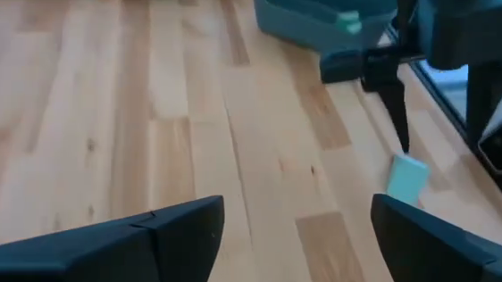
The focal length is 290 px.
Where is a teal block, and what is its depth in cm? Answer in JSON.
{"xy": [409, 170], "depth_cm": 28.6}
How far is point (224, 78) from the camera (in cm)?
37.4
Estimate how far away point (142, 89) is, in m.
0.353
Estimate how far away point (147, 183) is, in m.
0.282
